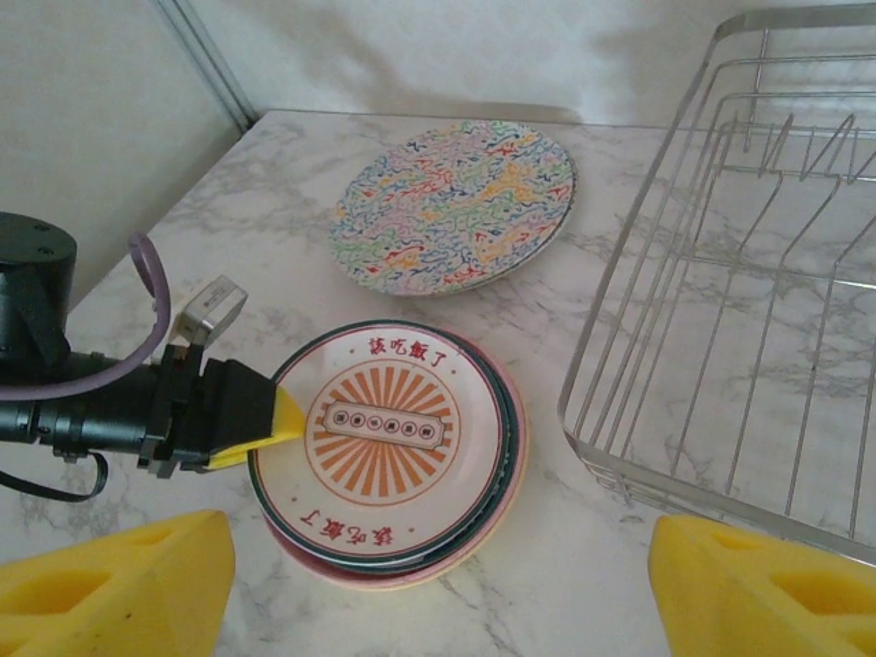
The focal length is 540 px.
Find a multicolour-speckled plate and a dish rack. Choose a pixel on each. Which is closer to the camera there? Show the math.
Multicolour-speckled plate: at (460, 204), depth ≈ 54.3 cm
Dish rack: at (716, 400), depth ≈ 36.7 cm
Compare the depths: 36.7 < 54.3
Closer: dish rack
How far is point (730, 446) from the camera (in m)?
0.347
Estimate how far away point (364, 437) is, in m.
0.390
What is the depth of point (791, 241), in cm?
42.2
